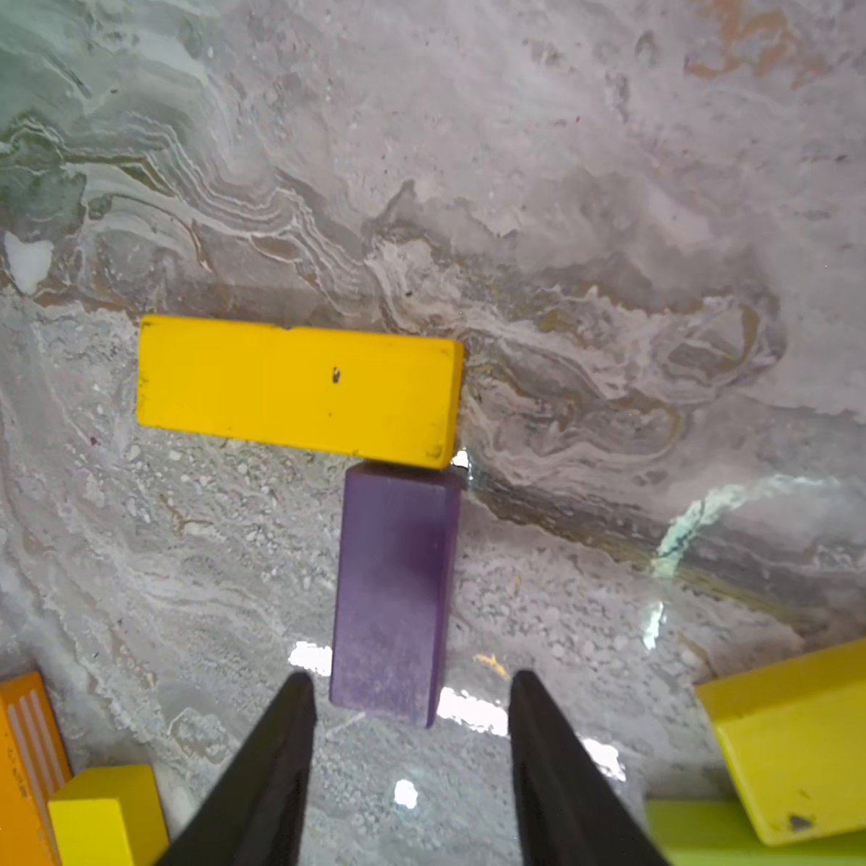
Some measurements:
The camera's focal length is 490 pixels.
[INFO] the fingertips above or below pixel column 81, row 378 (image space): below
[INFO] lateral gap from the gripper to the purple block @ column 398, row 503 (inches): left by 0.1
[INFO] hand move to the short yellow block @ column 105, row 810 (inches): left by 3.8, down by 3.3 and forward by 0.9
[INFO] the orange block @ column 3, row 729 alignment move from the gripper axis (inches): left by 5.3 and down by 2.7
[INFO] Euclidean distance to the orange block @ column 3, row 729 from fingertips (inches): 6.2
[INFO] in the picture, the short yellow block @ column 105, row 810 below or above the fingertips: below
